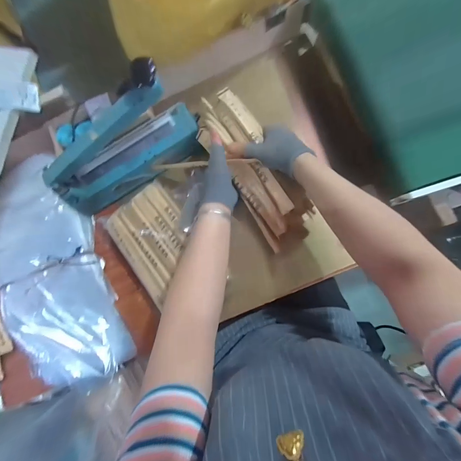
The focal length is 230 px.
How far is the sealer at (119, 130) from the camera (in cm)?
43.4
